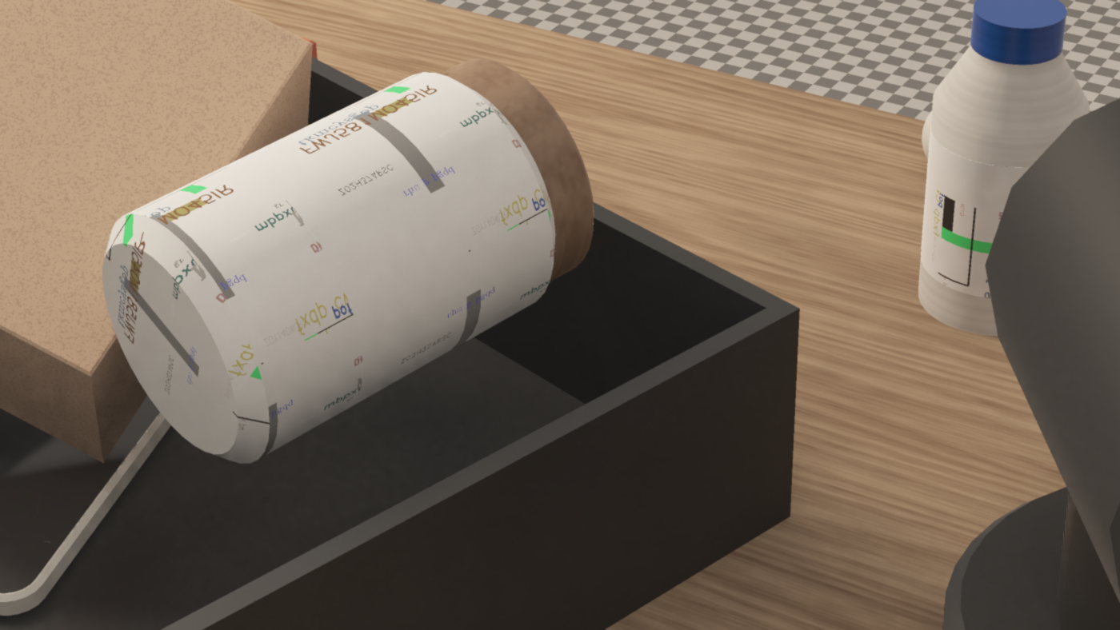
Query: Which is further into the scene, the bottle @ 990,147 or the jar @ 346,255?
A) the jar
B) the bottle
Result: B) the bottle
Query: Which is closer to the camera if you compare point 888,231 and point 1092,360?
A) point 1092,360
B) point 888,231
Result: A) point 1092,360
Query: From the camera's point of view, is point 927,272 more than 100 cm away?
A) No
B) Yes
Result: A) No
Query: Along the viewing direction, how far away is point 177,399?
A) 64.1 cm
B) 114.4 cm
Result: A) 64.1 cm
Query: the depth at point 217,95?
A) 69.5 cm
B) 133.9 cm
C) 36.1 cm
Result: A) 69.5 cm
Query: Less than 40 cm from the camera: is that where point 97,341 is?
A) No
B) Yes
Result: A) No
